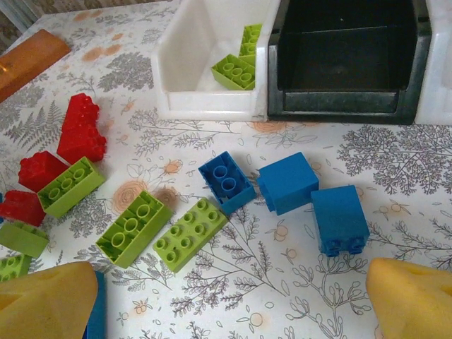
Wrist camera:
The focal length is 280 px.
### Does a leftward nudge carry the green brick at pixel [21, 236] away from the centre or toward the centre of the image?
Away from the centre

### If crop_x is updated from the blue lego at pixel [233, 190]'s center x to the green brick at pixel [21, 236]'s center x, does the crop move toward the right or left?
Left

